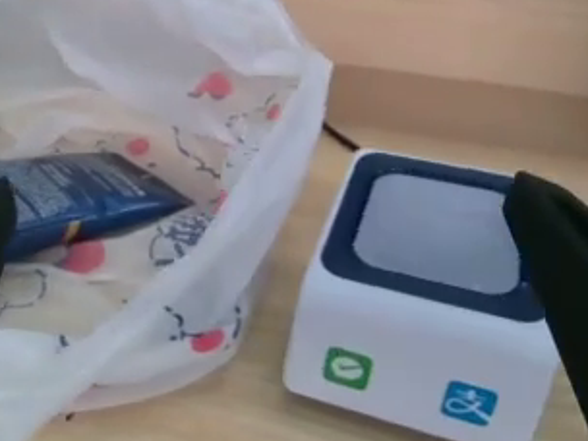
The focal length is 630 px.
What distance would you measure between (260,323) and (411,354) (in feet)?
0.267

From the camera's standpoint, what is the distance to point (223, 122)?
0.405 meters

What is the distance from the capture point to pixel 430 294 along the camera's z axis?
24.8 cm

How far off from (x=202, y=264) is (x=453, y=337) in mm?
97

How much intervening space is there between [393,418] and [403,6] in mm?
431

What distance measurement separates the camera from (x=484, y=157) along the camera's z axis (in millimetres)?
488

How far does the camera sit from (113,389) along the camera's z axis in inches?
9.23

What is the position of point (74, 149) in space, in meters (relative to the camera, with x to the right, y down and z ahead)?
(-0.152, -0.048, 0.424)

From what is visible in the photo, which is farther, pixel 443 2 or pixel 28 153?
pixel 443 2

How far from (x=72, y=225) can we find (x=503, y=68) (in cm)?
43.1

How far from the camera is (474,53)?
23.59 inches

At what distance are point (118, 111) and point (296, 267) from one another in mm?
187

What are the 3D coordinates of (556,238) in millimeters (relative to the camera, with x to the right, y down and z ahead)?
(43, 3, 112)

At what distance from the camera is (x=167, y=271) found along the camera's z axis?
0.784 ft

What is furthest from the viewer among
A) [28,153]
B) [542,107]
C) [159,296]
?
[542,107]

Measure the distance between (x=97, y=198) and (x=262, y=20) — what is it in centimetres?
13.9

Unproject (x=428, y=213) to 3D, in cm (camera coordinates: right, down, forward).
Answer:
(5.7, -0.3, 28.6)

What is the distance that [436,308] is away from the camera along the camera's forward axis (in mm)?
243

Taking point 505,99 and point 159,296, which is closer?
point 159,296

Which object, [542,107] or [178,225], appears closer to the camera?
[178,225]

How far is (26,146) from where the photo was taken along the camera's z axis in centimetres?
42.2

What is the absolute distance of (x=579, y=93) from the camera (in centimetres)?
59.3

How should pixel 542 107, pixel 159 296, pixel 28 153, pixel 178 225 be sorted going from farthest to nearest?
1. pixel 542 107
2. pixel 28 153
3. pixel 178 225
4. pixel 159 296
